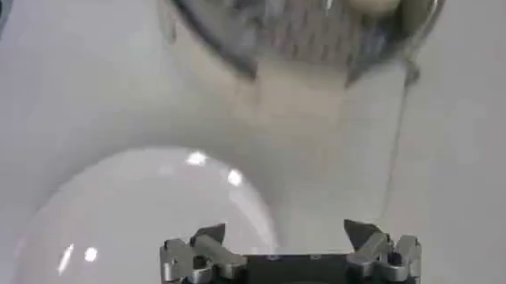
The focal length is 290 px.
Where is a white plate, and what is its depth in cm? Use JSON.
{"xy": [154, 193], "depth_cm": 38.0}
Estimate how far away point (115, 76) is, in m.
0.377
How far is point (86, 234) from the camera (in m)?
0.350
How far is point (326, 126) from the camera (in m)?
0.489
